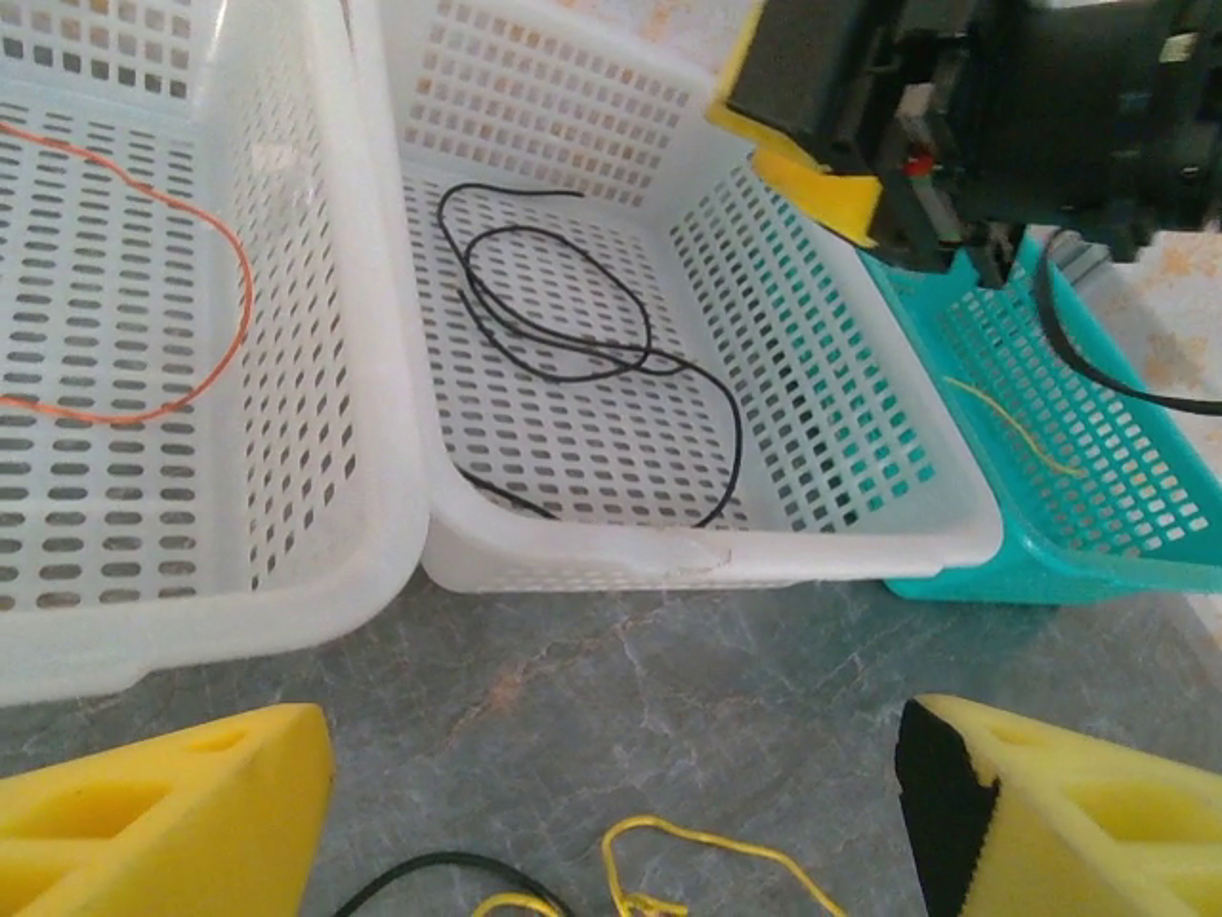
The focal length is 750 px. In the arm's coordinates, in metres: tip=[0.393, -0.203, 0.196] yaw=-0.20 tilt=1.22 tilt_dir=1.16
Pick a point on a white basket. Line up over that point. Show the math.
White basket: at (520, 94)
Going straight down, the gripper lands: below the picture
Error right in the picture ≈ 0.000 m
Error up in the picture ≈ 0.412 m
Picture right, in the arm's axes = (cos(yaw), sin(yaw)) = (cos(-0.20), sin(-0.20)) = (0.980, -0.199)
Picture up, in the arm's axes = (-sin(yaw), cos(yaw)) = (0.199, 0.980)
Move = error right × picture right + error up × picture up = 0.000 × (0.980, -0.199) + 0.412 × (0.199, 0.980) = (0.082, 0.404) m
New position = tip + move = (0.393, -0.203) + (0.082, 0.404) = (0.475, 0.201) m
Length of the move = √(0.082² + 0.404²) = 0.412 m
Lined up before moving (within 0.02 m)? 0.412 ≥ 0.02, so no
